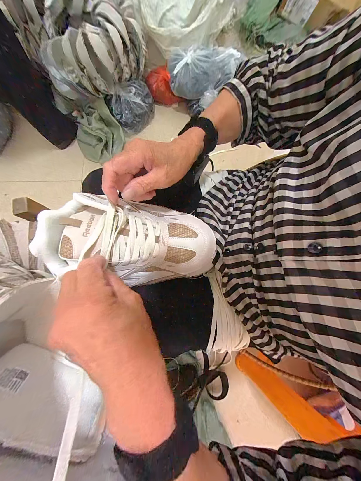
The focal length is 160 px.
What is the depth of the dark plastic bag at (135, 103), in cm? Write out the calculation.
Opposite edges: (133, 79), (133, 135)
Real size ≈ 27.6 cm
Apparent size = 135 − 79 = 56 px
Distance = focal length × real size / apparent size = 160 × 27.6 / 56 = 78.9 cm
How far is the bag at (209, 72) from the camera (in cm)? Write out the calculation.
Opposite edges: (167, 61), (242, 61)
Real size ≈ 34.9 cm
Apparent size = 242 − 167 = 75 px
Distance = focal length × real size / apparent size = 160 × 34.9 / 75 = 74.5 cm
